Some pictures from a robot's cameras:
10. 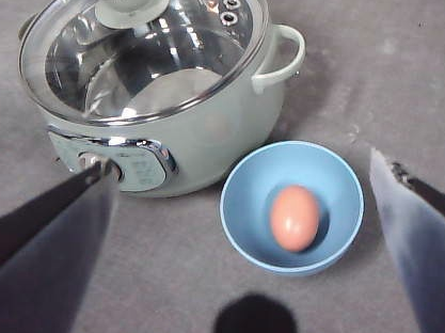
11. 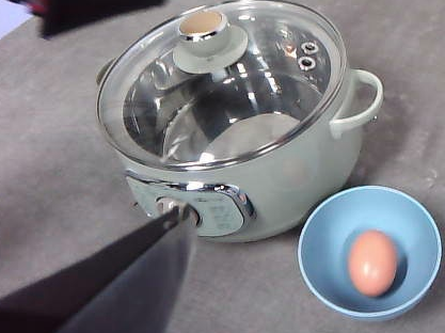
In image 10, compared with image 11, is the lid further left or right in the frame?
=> Left.
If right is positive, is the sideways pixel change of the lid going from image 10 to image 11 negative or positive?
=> Positive.
